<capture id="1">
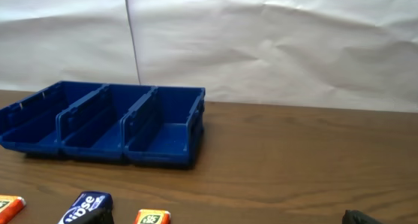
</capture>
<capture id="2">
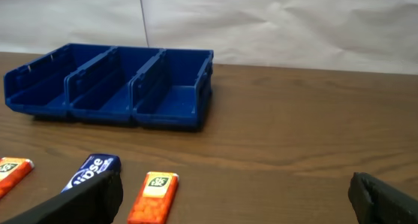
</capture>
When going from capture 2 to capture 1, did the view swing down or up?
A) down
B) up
B

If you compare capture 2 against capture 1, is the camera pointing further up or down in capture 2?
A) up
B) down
B

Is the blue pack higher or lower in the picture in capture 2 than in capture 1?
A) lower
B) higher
B

